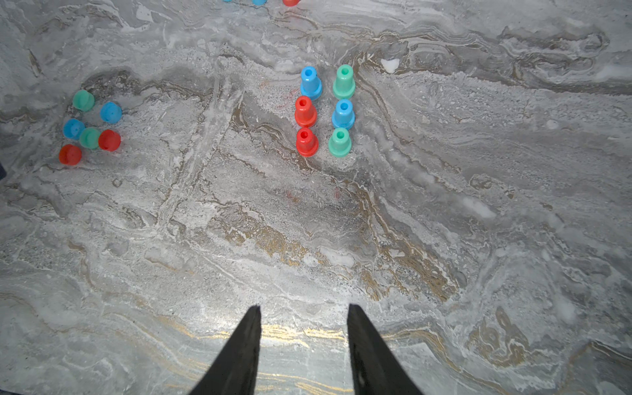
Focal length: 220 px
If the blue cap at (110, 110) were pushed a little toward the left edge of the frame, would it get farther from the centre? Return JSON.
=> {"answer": "yes"}
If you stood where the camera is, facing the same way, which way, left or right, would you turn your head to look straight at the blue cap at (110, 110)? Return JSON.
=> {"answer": "left"}
